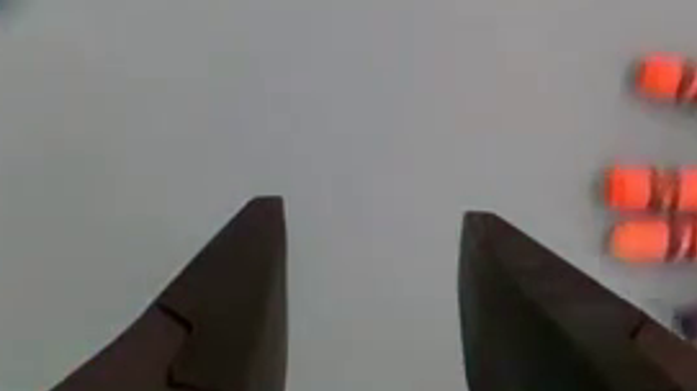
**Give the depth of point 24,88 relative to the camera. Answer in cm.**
16.1 centimetres, roughly.

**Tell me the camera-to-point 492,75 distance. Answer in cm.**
Point 492,75 sits about 17.4 centimetres away.

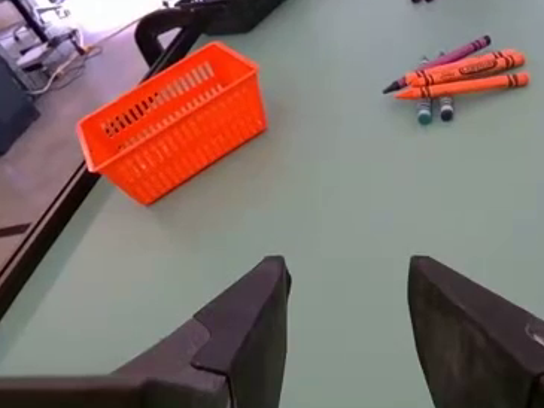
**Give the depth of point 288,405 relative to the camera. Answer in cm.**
23.0 centimetres, roughly.

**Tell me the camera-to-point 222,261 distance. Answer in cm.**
Point 222,261 sits about 33.0 centimetres away.

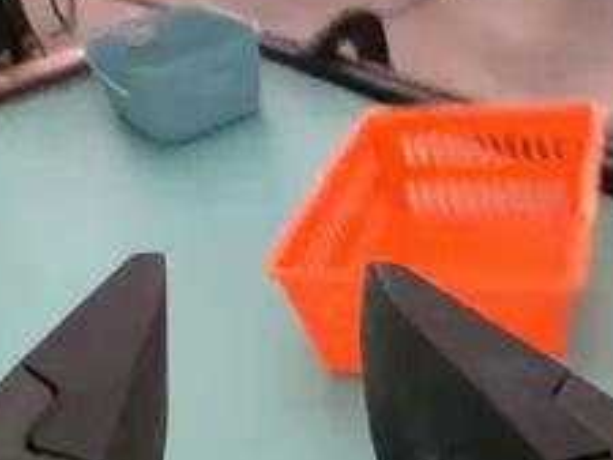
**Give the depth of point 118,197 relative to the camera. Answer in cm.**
53.5 centimetres, roughly.

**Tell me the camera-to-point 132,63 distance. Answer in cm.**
Point 132,63 sits about 71.8 centimetres away.

